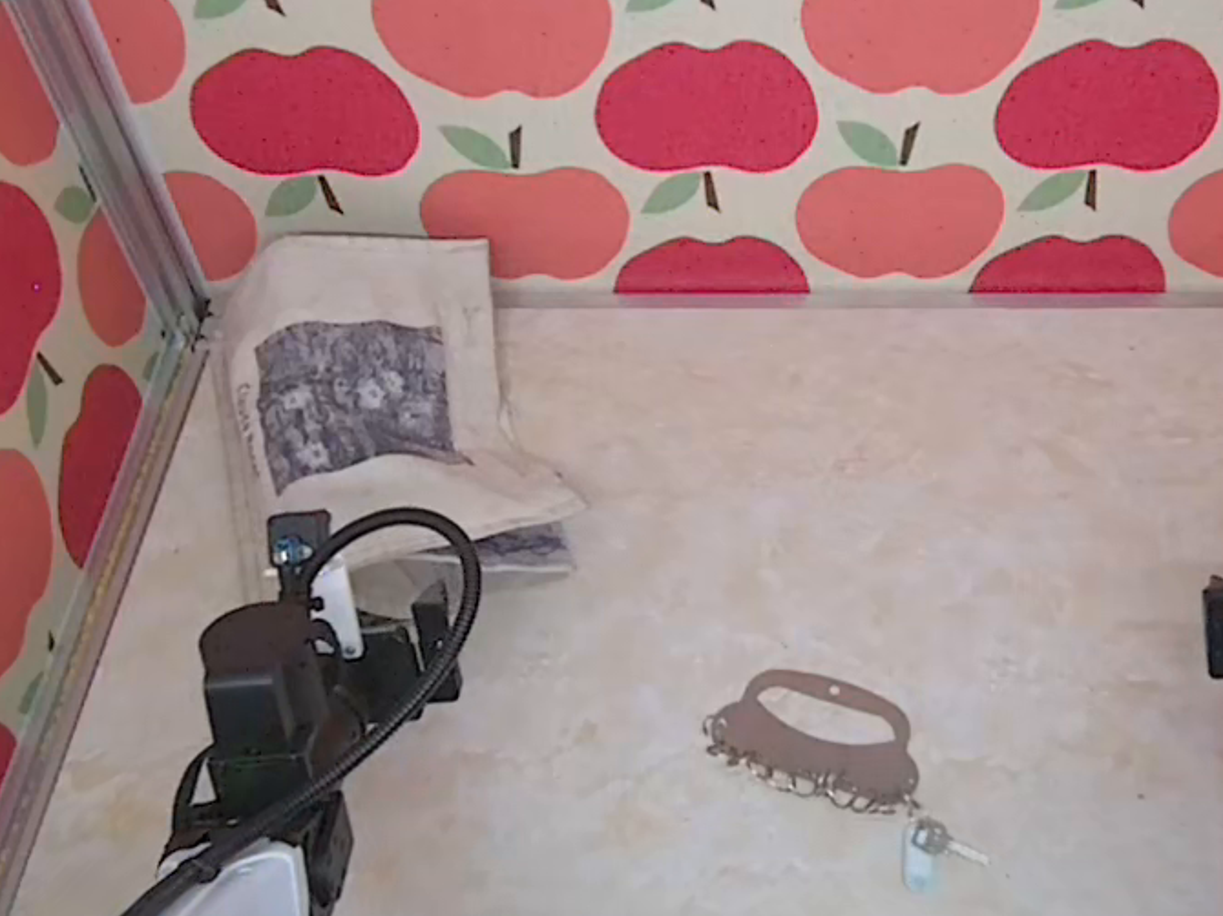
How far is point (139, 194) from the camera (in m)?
1.164
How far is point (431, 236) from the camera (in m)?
1.215
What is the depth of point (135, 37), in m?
1.076
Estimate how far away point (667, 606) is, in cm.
103.0
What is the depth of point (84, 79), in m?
1.075
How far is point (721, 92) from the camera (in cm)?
111.8
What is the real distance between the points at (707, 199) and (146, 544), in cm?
55.4
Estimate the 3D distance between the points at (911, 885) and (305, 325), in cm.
64.6
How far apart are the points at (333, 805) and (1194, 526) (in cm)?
70.6
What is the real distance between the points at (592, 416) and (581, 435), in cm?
3.0
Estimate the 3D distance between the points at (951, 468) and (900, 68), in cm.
33.7
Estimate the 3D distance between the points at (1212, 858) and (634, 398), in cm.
59.4
